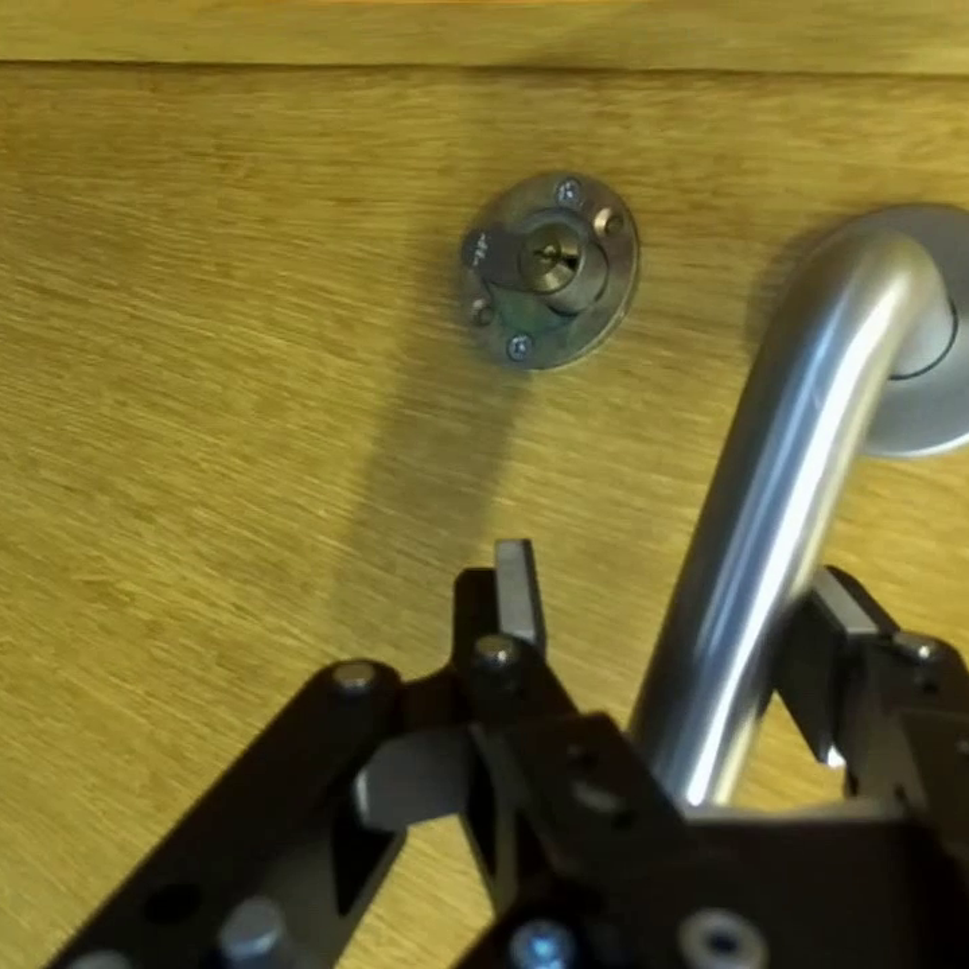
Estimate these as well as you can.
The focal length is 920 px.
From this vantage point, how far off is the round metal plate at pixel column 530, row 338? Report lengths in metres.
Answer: 0.224 metres
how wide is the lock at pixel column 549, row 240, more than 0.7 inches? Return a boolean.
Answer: true
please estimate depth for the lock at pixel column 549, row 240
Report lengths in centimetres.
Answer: 20.6 centimetres
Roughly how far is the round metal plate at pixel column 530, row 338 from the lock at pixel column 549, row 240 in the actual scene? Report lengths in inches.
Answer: 1.0 inches
